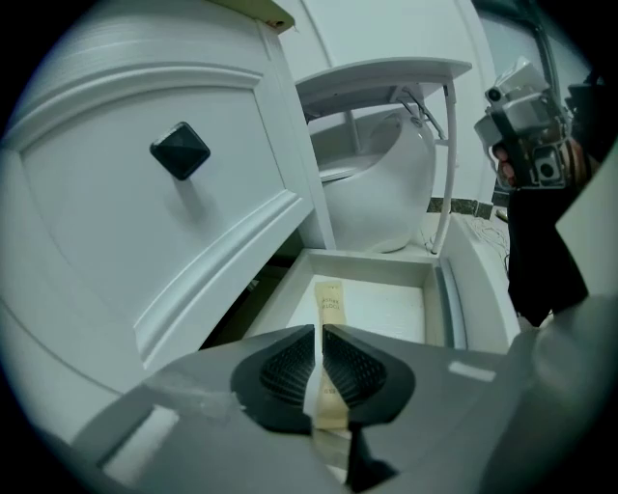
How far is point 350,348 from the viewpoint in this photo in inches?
2.98

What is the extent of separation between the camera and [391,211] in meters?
0.519

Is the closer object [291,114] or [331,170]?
[291,114]

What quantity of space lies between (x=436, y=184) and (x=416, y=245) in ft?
1.680

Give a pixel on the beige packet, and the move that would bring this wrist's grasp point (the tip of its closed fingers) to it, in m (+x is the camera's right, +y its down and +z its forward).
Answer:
[330, 314], offset (0.022, 0.045, 0.099)

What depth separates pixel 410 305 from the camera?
0.636 ft

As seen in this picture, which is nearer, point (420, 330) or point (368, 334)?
point (368, 334)

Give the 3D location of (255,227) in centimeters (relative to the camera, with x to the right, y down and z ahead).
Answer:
(-4.9, -1.9, 12.2)

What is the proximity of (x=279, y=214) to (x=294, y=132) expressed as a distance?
0.109 meters

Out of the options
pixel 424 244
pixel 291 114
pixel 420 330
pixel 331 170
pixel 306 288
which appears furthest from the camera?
pixel 424 244

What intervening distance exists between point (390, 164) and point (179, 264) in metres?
0.588

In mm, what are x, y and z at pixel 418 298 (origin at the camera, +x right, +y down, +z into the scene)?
(173, 80, 197)

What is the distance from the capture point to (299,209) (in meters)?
0.181

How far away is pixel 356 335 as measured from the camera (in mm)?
86

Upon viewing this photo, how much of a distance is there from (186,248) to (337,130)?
3.545 feet

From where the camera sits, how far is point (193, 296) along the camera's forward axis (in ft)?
0.251

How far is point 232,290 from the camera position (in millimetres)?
104

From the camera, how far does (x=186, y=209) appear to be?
72 mm
